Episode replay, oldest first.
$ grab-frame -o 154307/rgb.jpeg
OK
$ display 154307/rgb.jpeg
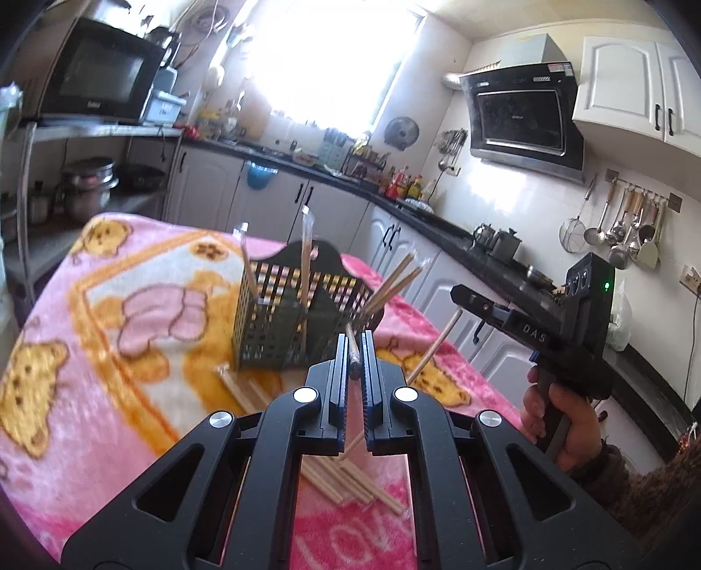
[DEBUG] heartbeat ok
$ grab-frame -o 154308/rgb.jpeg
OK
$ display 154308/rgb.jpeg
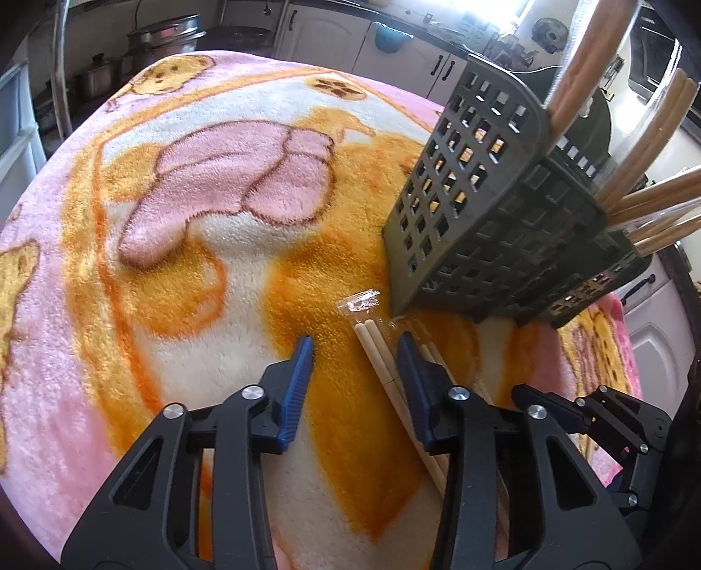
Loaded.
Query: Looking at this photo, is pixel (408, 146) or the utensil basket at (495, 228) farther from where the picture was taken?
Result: pixel (408, 146)
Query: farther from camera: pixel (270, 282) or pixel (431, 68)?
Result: pixel (431, 68)
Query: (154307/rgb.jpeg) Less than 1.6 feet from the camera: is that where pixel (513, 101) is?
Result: no
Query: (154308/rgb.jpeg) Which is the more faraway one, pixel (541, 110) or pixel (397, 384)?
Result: pixel (397, 384)
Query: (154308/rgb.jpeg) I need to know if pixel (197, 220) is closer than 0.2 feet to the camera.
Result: no
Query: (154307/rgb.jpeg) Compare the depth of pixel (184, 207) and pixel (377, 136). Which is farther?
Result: pixel (377, 136)
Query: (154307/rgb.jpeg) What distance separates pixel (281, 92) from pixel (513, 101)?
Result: 5.4 feet
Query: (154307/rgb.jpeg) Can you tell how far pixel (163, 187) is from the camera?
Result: 3.9 feet
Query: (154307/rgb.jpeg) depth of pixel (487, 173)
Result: 4.9 feet
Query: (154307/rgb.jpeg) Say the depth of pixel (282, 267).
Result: 1.1 feet
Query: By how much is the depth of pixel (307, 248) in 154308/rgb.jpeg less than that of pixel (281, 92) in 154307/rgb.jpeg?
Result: 5.1 feet
